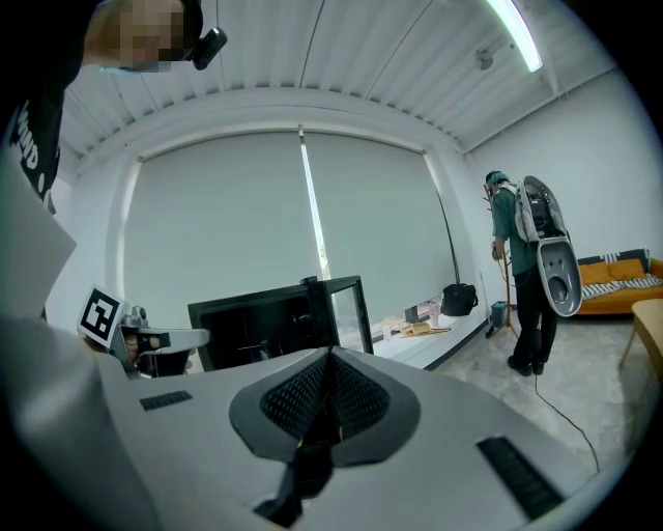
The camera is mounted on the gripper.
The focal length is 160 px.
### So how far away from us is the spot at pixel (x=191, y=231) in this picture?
That's 0.934 meters.

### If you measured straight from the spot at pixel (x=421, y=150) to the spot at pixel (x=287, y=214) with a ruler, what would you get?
It's about 2.143 meters.

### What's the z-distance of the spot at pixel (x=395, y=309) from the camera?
1.359 meters or so.

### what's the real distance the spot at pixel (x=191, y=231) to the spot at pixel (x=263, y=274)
It's about 0.673 meters.

